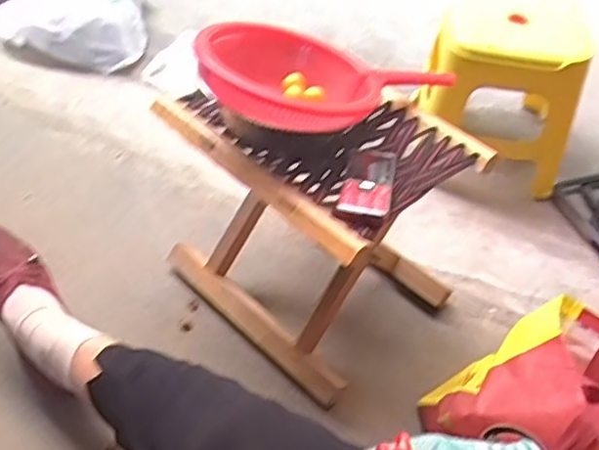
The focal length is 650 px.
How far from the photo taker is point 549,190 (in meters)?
1.16

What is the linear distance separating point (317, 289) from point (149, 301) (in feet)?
0.84

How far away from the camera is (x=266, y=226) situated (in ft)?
3.32

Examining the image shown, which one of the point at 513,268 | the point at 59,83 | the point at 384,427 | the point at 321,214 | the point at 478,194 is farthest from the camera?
the point at 59,83

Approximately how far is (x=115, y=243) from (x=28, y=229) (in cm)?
13.8

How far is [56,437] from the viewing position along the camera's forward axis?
32.50 inches

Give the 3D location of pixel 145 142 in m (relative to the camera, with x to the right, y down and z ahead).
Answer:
(-0.282, -0.151, 1.207)

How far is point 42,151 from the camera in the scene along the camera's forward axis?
1.18 m

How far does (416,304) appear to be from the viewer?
980 millimetres

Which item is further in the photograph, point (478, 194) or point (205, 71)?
point (478, 194)

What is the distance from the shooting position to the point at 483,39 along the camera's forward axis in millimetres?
1198

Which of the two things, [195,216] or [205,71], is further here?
[195,216]

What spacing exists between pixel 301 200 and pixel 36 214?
566 mm

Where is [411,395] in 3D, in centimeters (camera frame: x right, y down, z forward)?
(15.3, 23.2, 88.5)

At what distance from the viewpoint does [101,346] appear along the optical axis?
0.73m

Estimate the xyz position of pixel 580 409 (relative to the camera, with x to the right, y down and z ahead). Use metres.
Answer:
(0.281, 0.184, 0.644)

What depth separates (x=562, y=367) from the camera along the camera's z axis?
2.205 feet

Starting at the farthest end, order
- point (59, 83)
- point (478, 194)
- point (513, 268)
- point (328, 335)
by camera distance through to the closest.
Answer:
point (59, 83) → point (478, 194) → point (513, 268) → point (328, 335)

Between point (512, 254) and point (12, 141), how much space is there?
0.90m

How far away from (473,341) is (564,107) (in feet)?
1.40

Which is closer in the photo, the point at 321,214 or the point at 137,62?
the point at 321,214

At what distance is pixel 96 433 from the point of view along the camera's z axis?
0.84 meters

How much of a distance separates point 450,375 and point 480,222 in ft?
1.04
